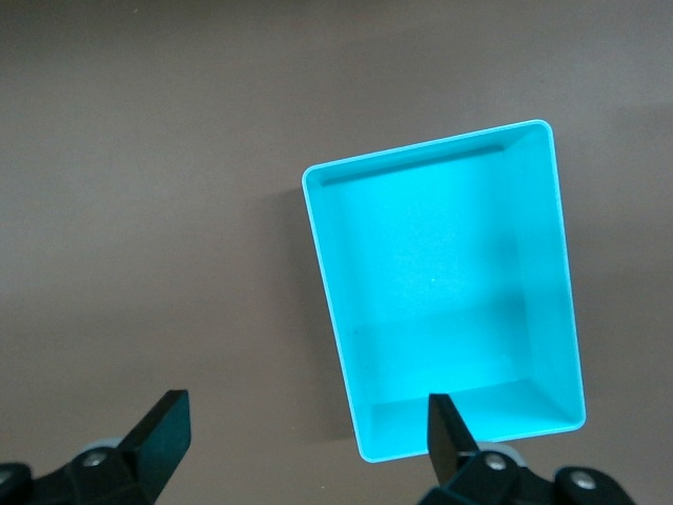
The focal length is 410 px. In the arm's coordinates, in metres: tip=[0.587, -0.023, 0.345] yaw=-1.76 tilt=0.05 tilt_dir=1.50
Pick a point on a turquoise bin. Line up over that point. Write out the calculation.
Turquoise bin: at (440, 239)
Going straight down, the gripper lands at: (343, 268)
Error right in the picture ~ 0.120 m
Error up in the picture ~ 0.035 m
Picture right, in the arm's axes = (cos(yaw), sin(yaw)) = (cos(-1.76), sin(-1.76)) = (-0.188, -0.982)
Picture up, in the arm's axes = (-sin(yaw), cos(yaw)) = (0.982, -0.188)
Move = error right * picture right + error up * picture up = 0.120 * (-0.188, -0.982) + 0.035 * (0.982, -0.188) = (0.012, -0.124) m
New position = tip + move = (0.587, -0.023) + (0.012, -0.124) = (0.599, -0.147) m
Distance to move = sqrt(0.012**2 + (-0.124)**2) = 0.125 m
Lined up before the move (within 0.02 m)? 0.125 >= 0.02, so no
